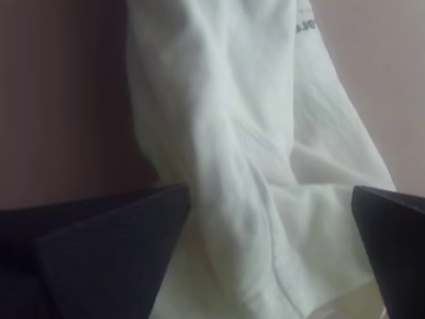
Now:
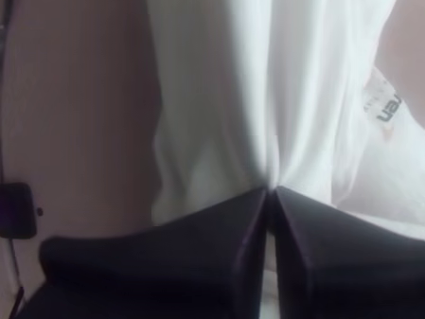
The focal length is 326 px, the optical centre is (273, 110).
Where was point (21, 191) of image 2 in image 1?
out of view
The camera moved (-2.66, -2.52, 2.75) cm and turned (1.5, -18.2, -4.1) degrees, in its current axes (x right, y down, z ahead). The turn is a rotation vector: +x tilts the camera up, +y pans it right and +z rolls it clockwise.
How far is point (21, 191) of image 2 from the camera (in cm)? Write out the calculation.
Match in image 1: out of view, so can't triangulate
Depth ≈ 19.5 cm
